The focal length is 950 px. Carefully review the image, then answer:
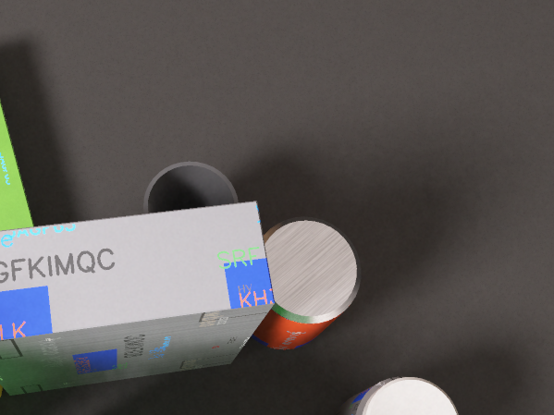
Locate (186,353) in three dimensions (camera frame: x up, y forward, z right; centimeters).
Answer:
(-9.8, 63.0, -6.1)

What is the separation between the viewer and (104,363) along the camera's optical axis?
61.4 cm

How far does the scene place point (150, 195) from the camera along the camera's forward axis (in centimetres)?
65.7

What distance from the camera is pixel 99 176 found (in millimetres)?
744

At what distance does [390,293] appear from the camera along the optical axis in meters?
0.752

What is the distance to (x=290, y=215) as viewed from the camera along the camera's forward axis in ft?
2.490

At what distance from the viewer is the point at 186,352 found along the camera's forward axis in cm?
62.6

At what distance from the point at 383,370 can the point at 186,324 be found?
247 mm

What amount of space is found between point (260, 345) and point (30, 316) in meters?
0.264

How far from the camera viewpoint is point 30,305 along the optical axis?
19.35 inches

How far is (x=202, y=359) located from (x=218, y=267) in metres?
0.170

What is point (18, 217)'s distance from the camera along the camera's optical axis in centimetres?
68.2

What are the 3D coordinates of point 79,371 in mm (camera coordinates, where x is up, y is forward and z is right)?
(-109, 625, -132)

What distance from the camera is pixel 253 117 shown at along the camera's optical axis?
781mm

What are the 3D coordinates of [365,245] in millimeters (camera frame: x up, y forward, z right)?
(-30, 761, 71)
